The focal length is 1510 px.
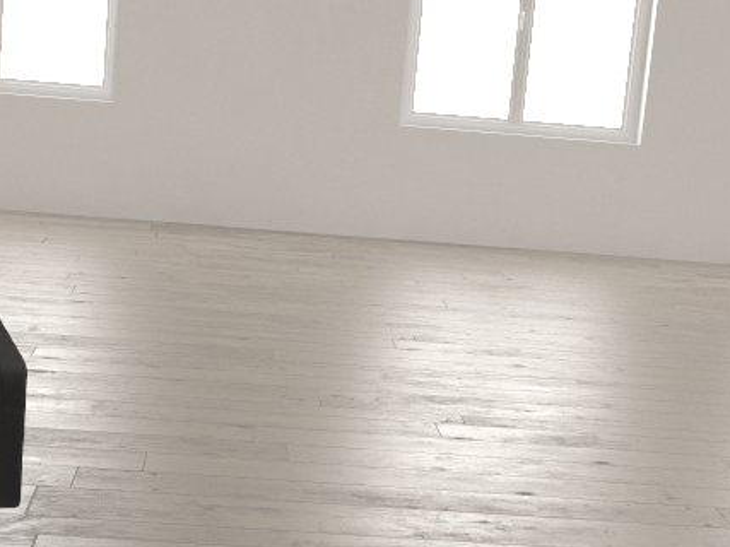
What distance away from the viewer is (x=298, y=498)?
4554mm

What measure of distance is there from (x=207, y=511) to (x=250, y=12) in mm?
6884

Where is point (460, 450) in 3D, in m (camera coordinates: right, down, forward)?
(0.33, 0.62, 5.28)

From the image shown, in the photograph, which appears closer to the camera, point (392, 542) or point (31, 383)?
point (392, 542)

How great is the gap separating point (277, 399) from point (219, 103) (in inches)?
211

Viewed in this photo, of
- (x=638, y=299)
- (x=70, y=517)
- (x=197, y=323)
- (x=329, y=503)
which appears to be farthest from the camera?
(x=638, y=299)

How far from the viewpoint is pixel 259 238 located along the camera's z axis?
10424 mm

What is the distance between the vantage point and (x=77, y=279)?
8103 mm

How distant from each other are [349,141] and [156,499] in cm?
674

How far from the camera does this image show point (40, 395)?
18.1 ft

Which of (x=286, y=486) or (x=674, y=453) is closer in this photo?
(x=286, y=486)

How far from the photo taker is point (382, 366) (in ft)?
21.5

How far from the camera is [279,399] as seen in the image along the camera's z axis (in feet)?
19.0

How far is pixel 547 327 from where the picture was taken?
791cm

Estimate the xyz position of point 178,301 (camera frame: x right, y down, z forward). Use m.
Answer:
(-0.95, 0.15, 7.71)

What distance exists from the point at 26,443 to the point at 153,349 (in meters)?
1.64

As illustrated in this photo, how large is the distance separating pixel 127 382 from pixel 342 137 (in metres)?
5.32

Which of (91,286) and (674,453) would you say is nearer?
(674,453)

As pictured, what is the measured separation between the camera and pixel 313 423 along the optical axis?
5478 millimetres

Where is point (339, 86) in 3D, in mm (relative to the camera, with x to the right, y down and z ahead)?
(-186, -1341, 10869)

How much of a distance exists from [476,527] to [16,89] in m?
7.30

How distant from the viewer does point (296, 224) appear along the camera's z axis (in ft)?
36.1

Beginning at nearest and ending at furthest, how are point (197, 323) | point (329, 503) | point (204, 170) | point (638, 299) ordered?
point (329, 503), point (197, 323), point (638, 299), point (204, 170)
